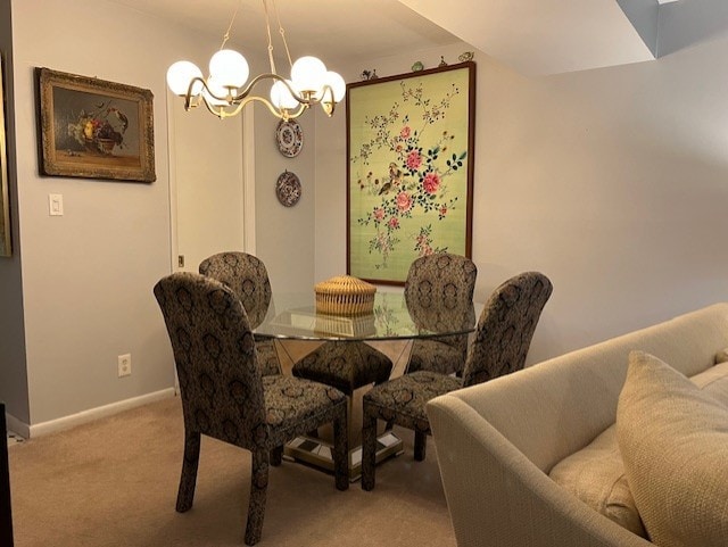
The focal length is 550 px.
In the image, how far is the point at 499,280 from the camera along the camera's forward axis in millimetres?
3535

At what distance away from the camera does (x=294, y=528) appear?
2.05m

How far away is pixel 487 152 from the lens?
3.52m

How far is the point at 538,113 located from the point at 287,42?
1678 mm

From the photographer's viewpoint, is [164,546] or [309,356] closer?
[164,546]

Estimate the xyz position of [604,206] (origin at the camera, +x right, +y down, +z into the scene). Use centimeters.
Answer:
(135, -38, 311)

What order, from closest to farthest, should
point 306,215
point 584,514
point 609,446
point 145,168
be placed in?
point 584,514
point 609,446
point 145,168
point 306,215

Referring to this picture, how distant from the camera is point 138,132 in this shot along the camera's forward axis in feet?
10.3

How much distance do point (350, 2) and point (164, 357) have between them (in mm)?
2343

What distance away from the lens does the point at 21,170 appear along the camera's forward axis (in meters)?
2.71

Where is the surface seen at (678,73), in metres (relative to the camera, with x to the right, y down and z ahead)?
(1.60, -1.02, 2.82)

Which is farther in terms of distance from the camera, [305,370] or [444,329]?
[305,370]

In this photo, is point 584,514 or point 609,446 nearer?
point 584,514

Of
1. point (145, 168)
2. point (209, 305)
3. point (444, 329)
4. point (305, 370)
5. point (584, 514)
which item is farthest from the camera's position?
point (145, 168)

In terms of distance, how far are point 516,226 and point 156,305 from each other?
2.26 m

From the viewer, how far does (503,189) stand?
3.47 meters

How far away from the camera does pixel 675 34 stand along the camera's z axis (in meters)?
2.80

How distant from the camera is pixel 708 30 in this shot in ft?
8.94

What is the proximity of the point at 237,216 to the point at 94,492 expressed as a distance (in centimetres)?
202

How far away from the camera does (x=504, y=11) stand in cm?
227

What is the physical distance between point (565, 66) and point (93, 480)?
308 centimetres

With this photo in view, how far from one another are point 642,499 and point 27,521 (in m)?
2.17

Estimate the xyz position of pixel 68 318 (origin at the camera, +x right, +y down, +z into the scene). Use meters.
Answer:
(-1.57, 0.24, 2.94)
